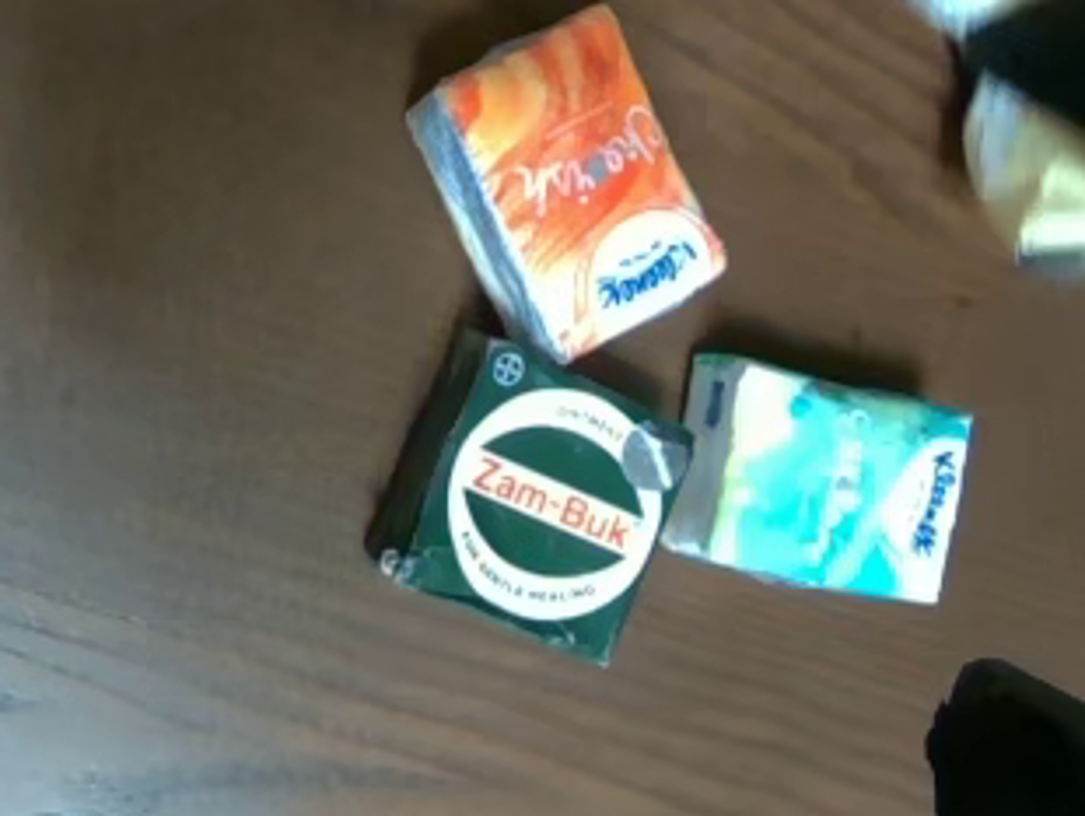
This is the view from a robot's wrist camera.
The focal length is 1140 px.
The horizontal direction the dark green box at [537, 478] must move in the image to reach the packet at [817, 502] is right.
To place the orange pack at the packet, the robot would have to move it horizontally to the right in the image.
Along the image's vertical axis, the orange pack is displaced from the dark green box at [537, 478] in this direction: up.
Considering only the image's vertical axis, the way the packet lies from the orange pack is down.
